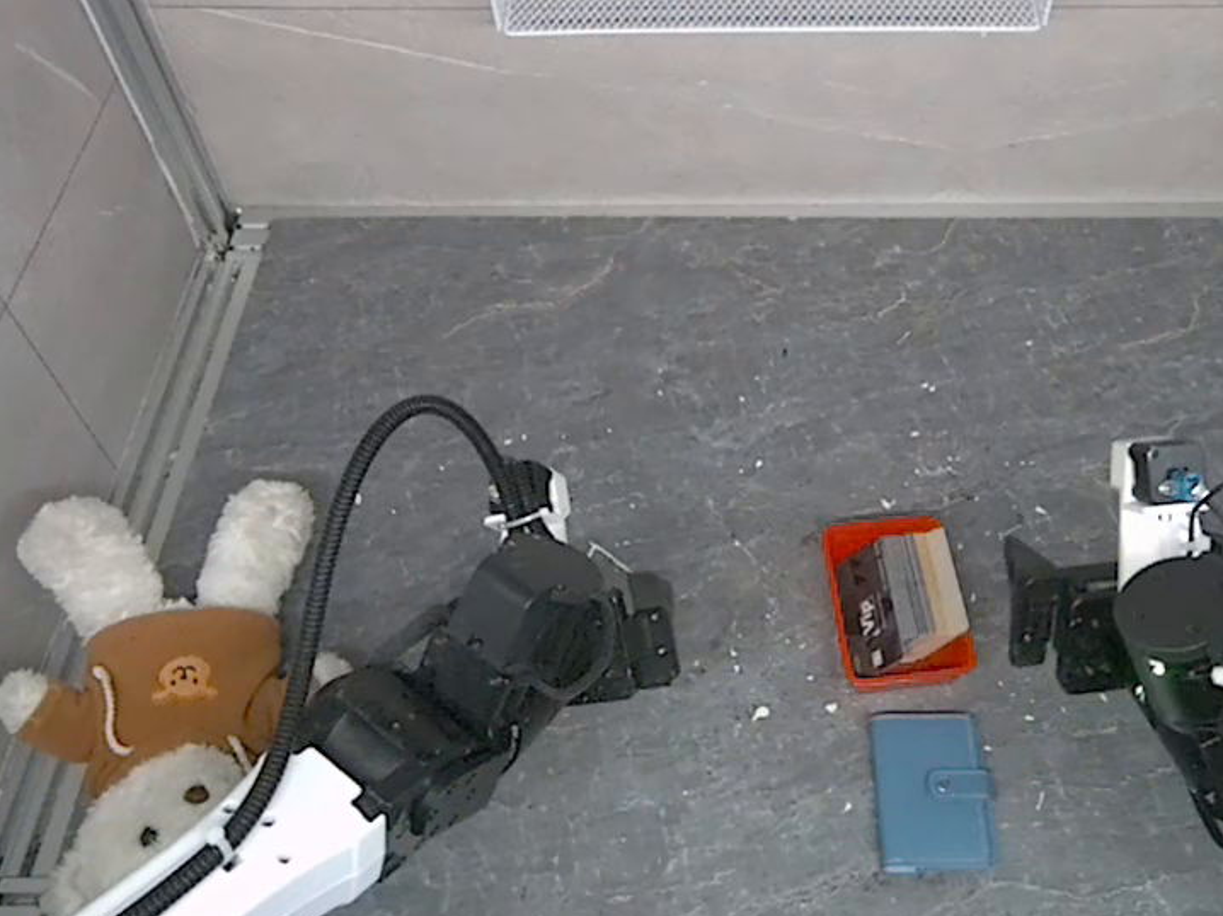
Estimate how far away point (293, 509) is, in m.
0.921
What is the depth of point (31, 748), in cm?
79.3
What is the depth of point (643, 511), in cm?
102.0
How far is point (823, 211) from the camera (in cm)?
125.6
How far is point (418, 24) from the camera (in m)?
1.096
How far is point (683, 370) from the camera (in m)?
1.115
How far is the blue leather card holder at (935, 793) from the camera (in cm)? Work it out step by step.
Actual size ≈ 11.4 cm
Edges: (935, 709), (935, 877)
Apparent size = 877 - 709 = 168 px
Focal length ≈ 1240 px
Depth = focal length × actual size / apparent size = 1240 × 11.4 / 168 = 84.1 cm
